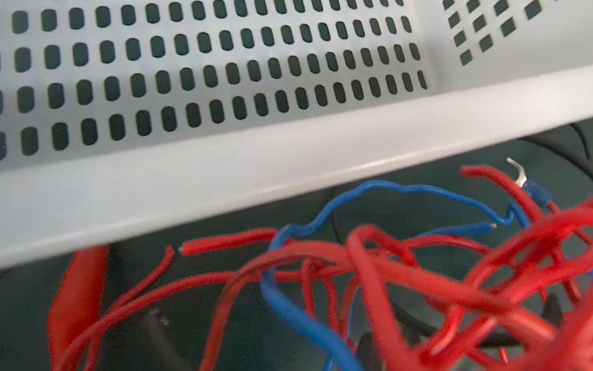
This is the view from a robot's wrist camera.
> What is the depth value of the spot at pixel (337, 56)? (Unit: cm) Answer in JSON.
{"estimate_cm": 19.3}
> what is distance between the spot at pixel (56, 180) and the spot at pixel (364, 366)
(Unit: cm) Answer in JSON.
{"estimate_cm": 6.7}
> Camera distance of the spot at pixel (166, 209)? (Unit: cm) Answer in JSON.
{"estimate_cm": 7.4}
